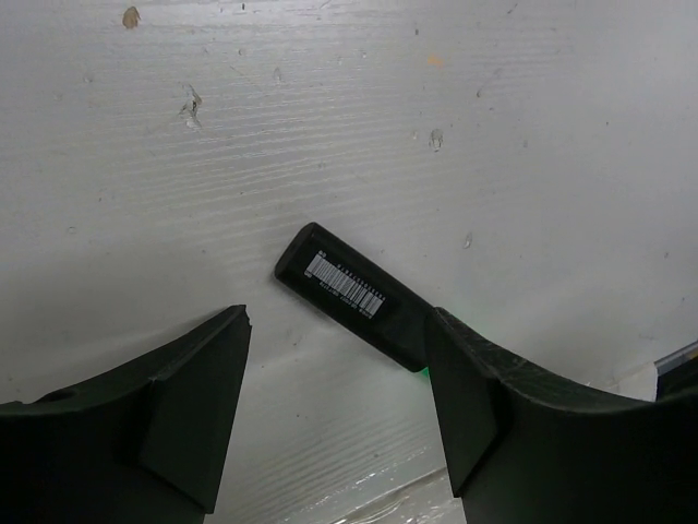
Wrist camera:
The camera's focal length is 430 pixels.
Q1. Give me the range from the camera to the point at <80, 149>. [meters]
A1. 0.120 m.

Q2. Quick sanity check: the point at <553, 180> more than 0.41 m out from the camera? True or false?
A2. false

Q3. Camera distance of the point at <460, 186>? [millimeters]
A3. Its depth is about 177 mm.

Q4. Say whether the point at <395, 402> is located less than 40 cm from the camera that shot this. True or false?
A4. true

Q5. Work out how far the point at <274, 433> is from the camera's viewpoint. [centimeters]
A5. Around 16.9 cm.

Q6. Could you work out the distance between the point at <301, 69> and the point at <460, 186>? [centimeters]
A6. approx 7.9 cm

